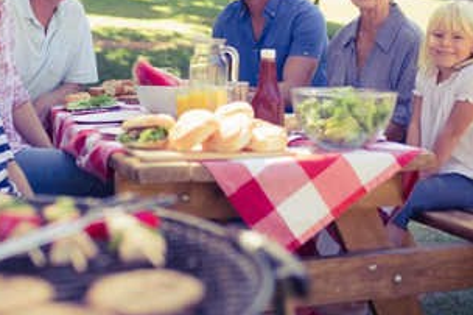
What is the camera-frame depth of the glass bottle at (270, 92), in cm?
288.1
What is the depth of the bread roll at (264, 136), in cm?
237.5
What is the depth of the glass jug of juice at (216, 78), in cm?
281.1
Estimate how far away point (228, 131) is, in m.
2.332
